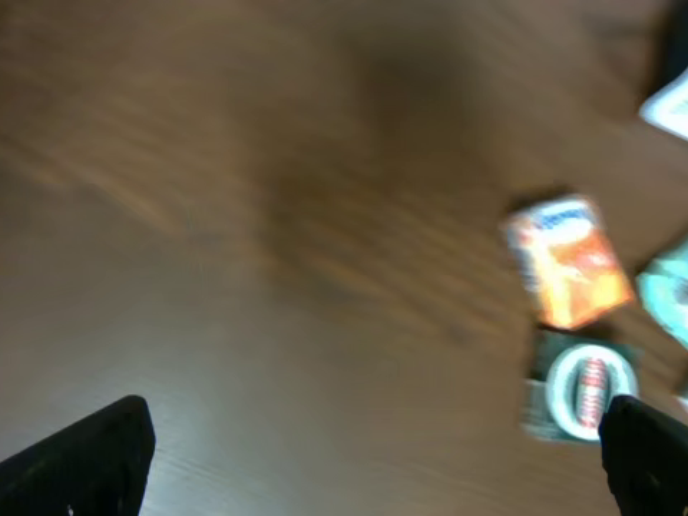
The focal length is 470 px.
What is the distance between the camera and point <664, 437>?
[A] 7.0 cm [B] 3.7 cm
-> [A]
distance camera point <293, 480>
[A] 49.6 cm [B] 26.1 cm
-> [B]
How far off is point <528, 273> from whoever took this picture?
[A] 6.5 cm [B] 28.7 cm [C] 13.7 cm
-> [B]
what's the real distance point <0, 370> to point <194, 364>
[A] 4.7 cm [B] 2.4 cm [C] 1.2 cm [D] 9.2 cm
-> [D]
